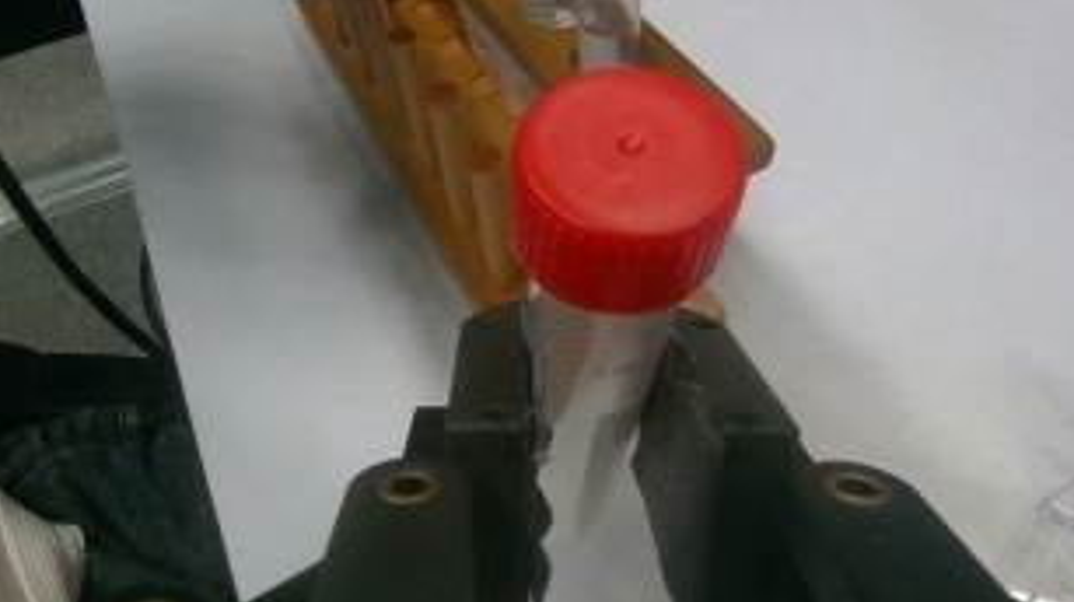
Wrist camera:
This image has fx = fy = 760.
From where this photo was taken, how far away is the red cap at (x=631, y=148)?
A. 54 mm B. 95 mm

A

Would you mind estimating how wide the red cap at (x=631, y=148) is, in mm? Roughly is fine.

16 mm.

